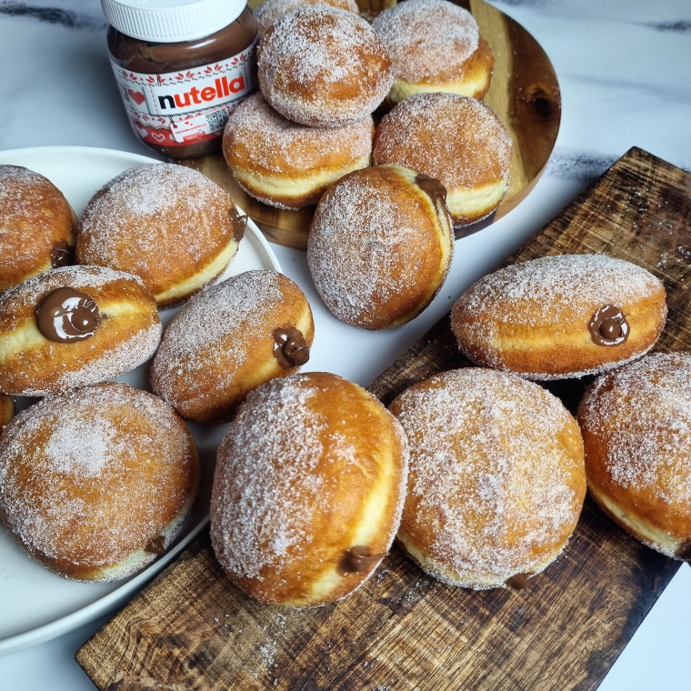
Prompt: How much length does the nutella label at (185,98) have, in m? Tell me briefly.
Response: Roughly 0.071 m at its longest.

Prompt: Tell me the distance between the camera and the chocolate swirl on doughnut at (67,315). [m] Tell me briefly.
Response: Close to 0.430 m.

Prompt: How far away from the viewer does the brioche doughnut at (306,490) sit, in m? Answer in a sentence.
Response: The brioche doughnut at (306,490) sits about 0.384 m away.

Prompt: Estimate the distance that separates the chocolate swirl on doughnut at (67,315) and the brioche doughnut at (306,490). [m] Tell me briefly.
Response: Just about 0.133 m.

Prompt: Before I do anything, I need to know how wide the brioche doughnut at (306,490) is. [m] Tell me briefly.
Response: 0.091 m or so.

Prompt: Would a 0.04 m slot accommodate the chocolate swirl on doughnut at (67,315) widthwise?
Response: Yes.

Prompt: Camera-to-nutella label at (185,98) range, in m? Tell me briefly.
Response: Estimated at 0.534 m.

